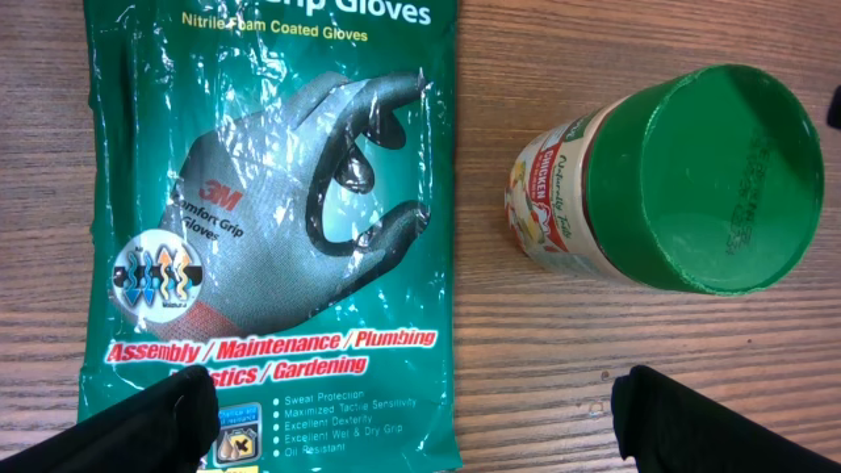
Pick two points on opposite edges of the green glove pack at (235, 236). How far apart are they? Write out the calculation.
True size ≈ 12.9 cm
Opposite edges: (93, 236), (452, 236)
Size in pixels = 452 - 93 = 359 px
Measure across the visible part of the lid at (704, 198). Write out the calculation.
True size ≈ 6.1 cm
Opposite edges: (704, 70), (704, 292)
Size in pixels = 292 - 70 = 222 px
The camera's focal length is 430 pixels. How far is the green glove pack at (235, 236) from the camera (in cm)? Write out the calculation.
Depth = focal length × true size / size in pixels = 430 × 12.9 / 359 = 15.5 cm
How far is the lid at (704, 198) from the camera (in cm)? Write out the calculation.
Depth = focal length × true size / size in pixels = 430 × 6.1 / 222 = 11.8 cm
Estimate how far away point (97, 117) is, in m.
0.143
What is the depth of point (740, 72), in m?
0.119
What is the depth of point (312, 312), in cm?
15.7
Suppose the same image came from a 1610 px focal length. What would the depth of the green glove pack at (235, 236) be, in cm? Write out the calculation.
Depth = focal length × true size / size in pixels = 1610 × 12.9 / 359 = 57.9 cm
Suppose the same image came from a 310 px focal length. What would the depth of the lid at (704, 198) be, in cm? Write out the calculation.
Depth = focal length × true size / size in pixels = 310 × 6.1 / 222 = 8.5 cm
